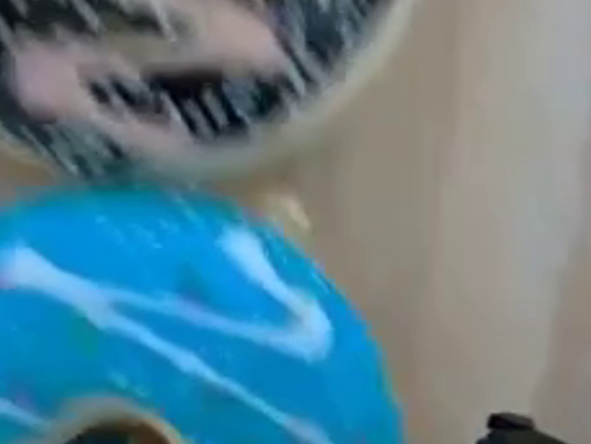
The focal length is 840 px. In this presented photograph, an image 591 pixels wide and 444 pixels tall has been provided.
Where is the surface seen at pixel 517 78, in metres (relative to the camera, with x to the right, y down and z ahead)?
(0.037, -0.024, 0.149)

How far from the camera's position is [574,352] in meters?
0.149

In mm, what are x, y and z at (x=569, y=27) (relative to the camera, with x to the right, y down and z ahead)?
(46, -33, 150)

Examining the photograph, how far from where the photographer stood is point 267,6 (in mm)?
112

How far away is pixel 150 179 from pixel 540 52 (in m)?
0.074

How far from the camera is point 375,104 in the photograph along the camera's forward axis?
5.71 inches

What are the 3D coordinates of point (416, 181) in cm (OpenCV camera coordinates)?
(2.0, -0.6, 14.6)

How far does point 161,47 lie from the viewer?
0.109 meters

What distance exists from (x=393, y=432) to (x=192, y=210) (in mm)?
42

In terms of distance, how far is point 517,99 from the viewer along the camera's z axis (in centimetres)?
14.9

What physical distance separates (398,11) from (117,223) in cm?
4.8

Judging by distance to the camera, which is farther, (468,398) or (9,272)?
(468,398)

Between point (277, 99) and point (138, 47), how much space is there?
19mm

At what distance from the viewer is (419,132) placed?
14.6 centimetres

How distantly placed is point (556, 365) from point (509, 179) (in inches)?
1.31

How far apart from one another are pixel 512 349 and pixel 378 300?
0.025m

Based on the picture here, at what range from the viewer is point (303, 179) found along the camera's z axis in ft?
0.468

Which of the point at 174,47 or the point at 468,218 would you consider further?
the point at 468,218

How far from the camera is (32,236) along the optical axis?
108 mm

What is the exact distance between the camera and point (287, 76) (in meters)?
0.112
